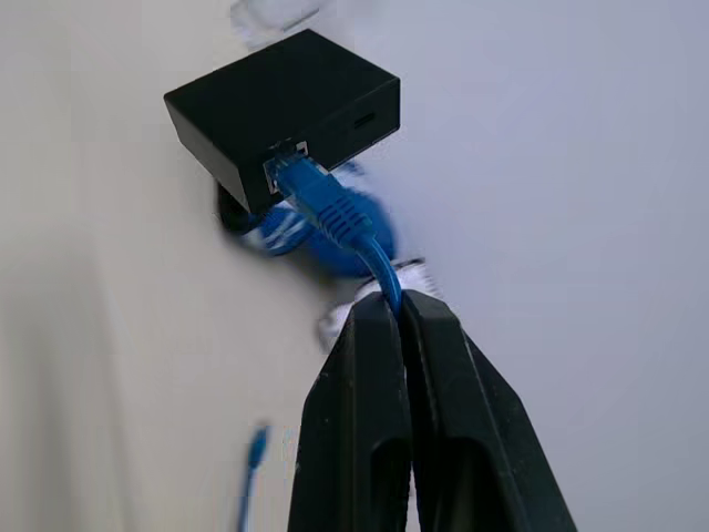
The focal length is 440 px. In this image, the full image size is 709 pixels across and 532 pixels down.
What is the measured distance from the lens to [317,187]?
0.354 ft

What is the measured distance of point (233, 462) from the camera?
0.307m

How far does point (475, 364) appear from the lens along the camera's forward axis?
0.233 ft

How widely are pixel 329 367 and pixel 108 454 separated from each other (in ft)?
0.735

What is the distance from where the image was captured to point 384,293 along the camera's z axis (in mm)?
93

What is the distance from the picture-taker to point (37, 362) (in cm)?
22.1

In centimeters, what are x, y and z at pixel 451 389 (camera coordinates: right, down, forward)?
(1.5, 1.8, 6.5)

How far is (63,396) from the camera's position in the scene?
0.227 meters

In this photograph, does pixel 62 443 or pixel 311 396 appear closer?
pixel 311 396

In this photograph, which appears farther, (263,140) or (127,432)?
(127,432)

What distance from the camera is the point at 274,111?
128 mm

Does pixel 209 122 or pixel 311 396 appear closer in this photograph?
pixel 311 396

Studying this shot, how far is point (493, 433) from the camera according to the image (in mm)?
60

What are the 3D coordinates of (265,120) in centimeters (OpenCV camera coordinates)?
(-2.4, -4.2, 12.6)

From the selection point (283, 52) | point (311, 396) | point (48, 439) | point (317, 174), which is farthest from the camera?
point (48, 439)

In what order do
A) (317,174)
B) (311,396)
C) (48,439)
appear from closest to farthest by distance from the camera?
(311,396)
(317,174)
(48,439)

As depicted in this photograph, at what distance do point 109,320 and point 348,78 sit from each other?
0.222m

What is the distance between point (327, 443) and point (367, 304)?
0.032 metres

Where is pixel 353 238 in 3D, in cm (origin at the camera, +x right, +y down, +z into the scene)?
(0.1, -0.6, 9.8)

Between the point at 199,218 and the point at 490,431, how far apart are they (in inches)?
14.49

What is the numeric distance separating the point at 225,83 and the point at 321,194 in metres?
0.058

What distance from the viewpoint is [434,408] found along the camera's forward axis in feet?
0.206
